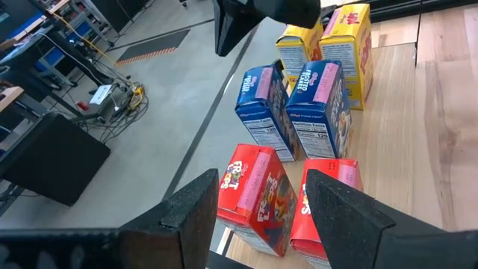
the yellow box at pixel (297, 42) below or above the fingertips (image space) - Above.
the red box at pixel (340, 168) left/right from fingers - Right 2.5 inches.
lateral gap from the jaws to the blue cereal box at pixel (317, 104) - Right 2.4 inches.
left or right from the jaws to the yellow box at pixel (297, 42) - Right.
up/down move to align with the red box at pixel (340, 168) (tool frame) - Down 1.1 inches.
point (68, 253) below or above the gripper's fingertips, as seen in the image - Below.
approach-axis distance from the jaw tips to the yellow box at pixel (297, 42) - 9.2 inches.
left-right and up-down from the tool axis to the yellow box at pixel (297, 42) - Right 2.4 inches, up 2.5 inches.
